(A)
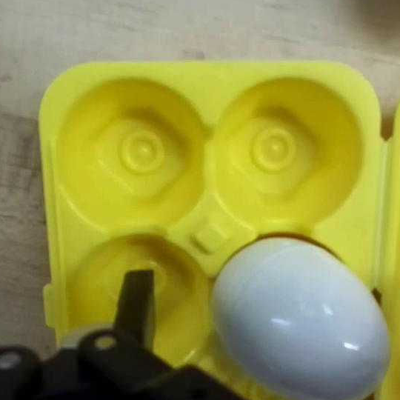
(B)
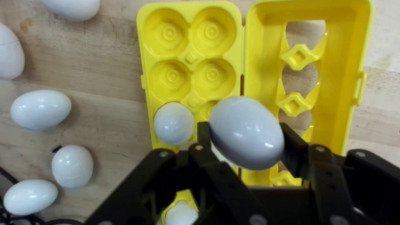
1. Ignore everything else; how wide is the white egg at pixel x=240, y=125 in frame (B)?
2.2 inches
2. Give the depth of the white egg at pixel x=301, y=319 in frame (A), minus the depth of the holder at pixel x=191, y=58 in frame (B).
-3.2 inches
